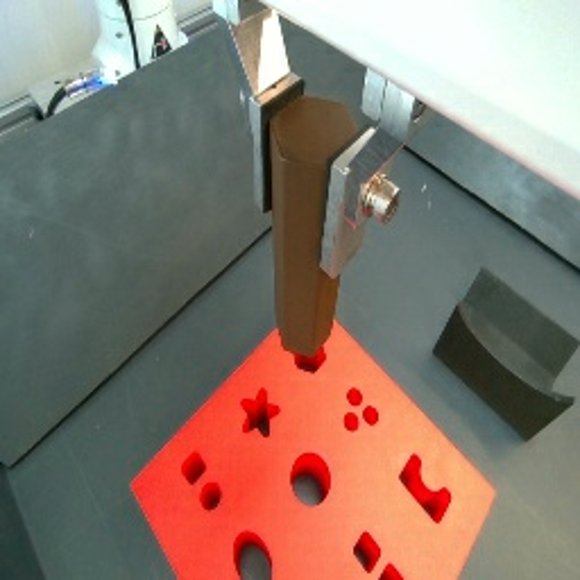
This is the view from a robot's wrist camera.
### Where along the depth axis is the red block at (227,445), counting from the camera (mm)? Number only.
326

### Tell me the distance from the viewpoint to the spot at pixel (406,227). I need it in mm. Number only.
527

